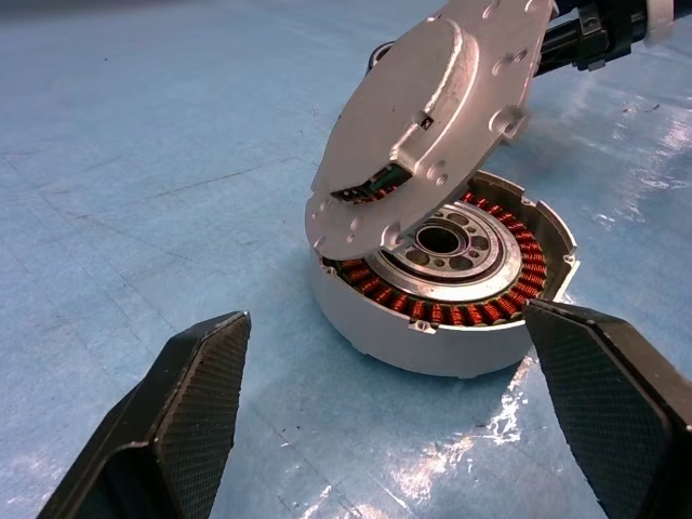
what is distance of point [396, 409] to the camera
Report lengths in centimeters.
13.0
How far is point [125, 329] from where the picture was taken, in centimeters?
14.2
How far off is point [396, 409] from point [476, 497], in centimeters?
3.2
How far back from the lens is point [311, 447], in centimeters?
12.0
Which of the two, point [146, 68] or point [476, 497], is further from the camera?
point [146, 68]
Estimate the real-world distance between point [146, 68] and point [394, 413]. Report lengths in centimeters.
29.8
